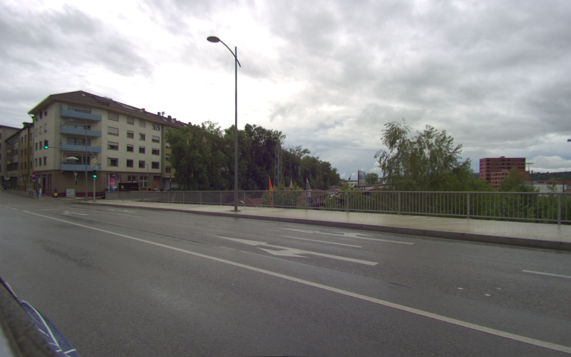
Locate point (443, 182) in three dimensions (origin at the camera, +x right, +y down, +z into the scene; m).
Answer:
(10.51, 0.29, 19.23)

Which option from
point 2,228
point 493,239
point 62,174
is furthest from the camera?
point 62,174

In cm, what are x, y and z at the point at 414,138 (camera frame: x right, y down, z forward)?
(970, -272, 2153)

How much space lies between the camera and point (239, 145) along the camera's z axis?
6613cm

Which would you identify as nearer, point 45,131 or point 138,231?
point 138,231

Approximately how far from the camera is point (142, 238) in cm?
1089

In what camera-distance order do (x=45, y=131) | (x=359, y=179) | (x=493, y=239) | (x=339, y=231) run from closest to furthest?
(x=493, y=239) → (x=339, y=231) → (x=359, y=179) → (x=45, y=131)

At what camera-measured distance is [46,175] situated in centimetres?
5356

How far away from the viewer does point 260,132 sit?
7409cm

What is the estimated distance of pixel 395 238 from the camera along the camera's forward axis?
9489mm

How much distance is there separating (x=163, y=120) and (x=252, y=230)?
7213cm

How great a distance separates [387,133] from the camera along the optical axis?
1934 centimetres

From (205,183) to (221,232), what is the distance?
41737 millimetres

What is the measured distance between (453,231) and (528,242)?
2.08 meters

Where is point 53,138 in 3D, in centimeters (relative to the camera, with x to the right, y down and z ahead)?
(-3835, -645, 5002)

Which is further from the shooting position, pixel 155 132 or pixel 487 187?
pixel 155 132

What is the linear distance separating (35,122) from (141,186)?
23368 millimetres

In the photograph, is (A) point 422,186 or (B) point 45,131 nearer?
(A) point 422,186

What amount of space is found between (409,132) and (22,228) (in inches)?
936

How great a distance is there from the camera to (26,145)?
6409 centimetres

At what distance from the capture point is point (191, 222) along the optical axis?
1693 cm

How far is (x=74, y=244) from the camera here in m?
10.1

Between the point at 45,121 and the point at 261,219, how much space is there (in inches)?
2362
